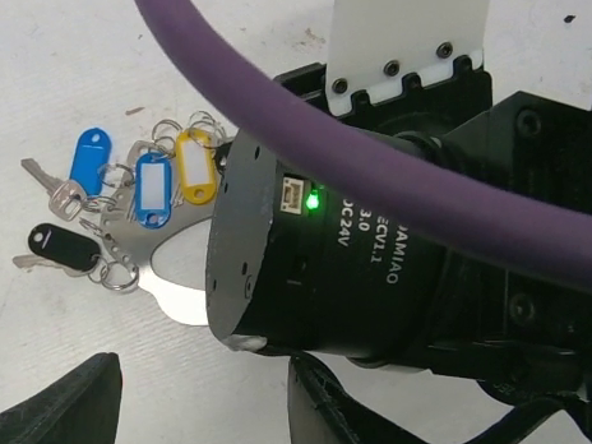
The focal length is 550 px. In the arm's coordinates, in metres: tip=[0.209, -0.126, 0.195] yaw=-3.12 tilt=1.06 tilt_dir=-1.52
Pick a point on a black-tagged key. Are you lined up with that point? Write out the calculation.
Black-tagged key: at (60, 245)
Going straight down, the gripper lands at: (227, 384)
Error right in the picture ≈ -0.106 m
Error up in the picture ≈ 0.085 m
Picture right, in the arm's axes = (cos(yaw), sin(yaw)) = (cos(-3.12), sin(-3.12)) = (-1.000, -0.022)
Picture up, in the arm's axes = (-sin(yaw), cos(yaw)) = (0.022, -1.000)
Move = error right × picture right + error up × picture up = -0.106 × (-1.000, -0.022) + 0.085 × (0.022, -1.000) = (0.108, -0.083) m
New position = tip + move = (0.209, -0.126) + (0.108, -0.083) = (0.317, -0.209) m
Length of the move = √(0.108² + (-0.083)²) = 0.136 m
Lined up (within 0.02 m)? 0.136 ≥ 0.02, so no
